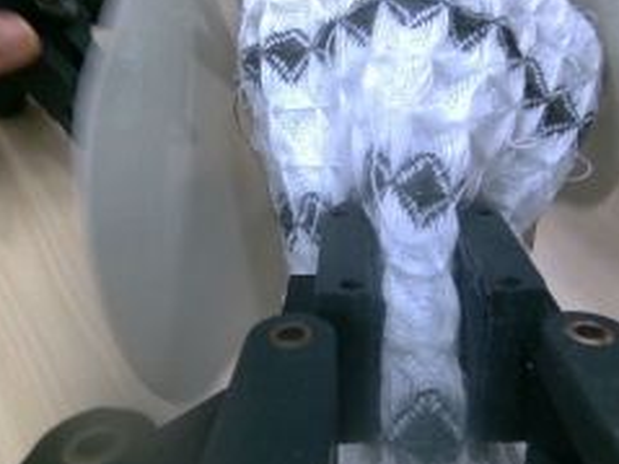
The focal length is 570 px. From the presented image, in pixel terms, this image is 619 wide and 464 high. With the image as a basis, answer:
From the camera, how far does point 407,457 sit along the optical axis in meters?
0.079

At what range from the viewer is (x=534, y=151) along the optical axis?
9.8 cm

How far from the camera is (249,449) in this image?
0.053 m

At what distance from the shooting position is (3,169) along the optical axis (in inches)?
12.77

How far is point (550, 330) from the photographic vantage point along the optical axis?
67 mm

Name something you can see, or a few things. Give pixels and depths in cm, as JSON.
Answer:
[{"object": "cloth", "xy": [420, 71], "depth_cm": 9.0}]

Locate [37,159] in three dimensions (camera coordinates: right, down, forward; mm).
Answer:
(-149, -40, 323)

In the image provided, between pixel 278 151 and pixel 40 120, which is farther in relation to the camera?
pixel 40 120

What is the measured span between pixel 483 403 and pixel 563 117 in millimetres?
54

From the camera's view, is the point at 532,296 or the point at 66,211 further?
the point at 66,211

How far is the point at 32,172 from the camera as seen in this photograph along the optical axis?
0.320 metres

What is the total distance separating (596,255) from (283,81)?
189 mm

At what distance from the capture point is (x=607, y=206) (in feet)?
0.804

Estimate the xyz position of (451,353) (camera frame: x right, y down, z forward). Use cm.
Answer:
(2.1, 1.8, 8.1)

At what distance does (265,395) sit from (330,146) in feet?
0.168

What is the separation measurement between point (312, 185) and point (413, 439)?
4.6 cm

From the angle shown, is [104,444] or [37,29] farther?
[37,29]

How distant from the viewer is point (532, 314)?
7.3 centimetres
